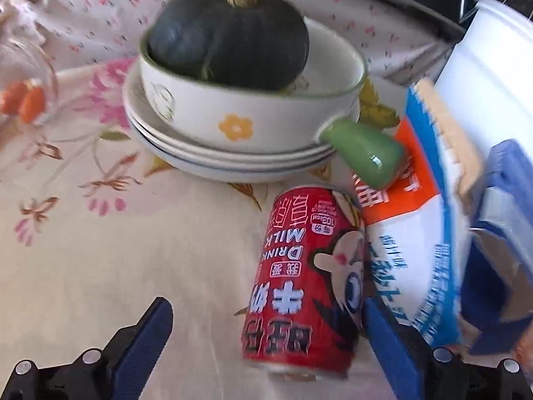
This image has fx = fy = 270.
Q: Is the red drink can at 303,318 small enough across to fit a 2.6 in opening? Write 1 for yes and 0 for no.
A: 1
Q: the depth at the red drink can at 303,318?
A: Approximately 9.6 cm.
